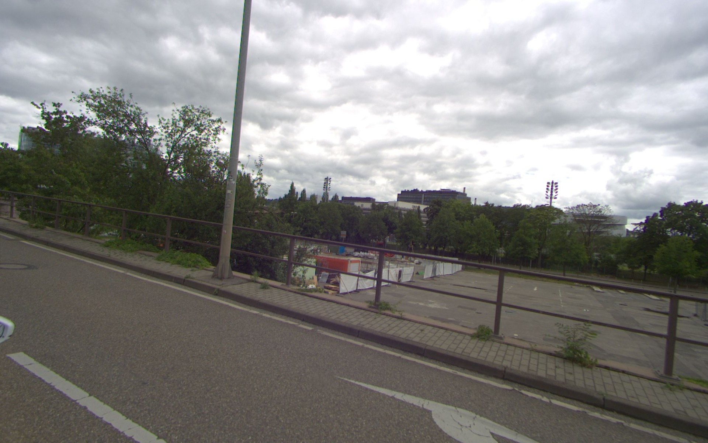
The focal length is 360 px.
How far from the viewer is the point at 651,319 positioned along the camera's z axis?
35949 millimetres

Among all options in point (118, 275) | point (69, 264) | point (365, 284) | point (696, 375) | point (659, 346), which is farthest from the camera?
point (365, 284)

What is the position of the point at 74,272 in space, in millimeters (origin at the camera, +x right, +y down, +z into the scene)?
(-5606, 779, 7257)

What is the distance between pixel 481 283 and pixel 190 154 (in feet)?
155

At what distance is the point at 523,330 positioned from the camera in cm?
2558

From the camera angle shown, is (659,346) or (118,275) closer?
(118,275)

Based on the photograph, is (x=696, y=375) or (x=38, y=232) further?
(x=696, y=375)

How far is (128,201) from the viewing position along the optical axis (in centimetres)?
1284

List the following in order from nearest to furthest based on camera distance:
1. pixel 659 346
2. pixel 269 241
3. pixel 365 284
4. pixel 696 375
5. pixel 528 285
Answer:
pixel 269 241 → pixel 696 375 → pixel 659 346 → pixel 365 284 → pixel 528 285

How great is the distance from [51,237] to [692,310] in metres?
62.0

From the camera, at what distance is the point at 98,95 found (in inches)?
486

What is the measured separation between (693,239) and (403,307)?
76336mm

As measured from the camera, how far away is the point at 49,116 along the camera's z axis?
18.9 m

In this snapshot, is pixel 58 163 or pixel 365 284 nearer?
pixel 58 163

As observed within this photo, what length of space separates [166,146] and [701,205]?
98897 millimetres

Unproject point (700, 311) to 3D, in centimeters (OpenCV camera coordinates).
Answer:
(3754, 841, 3957)

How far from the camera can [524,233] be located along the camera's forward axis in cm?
7316

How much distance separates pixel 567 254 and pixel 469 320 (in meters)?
51.1

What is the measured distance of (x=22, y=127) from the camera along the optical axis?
19.0 metres

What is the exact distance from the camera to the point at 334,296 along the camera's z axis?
31092 millimetres

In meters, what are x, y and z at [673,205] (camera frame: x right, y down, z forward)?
(69.10, -5.36, 79.05)

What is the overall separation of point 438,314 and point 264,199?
21.0m

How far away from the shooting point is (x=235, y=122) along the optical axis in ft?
24.3
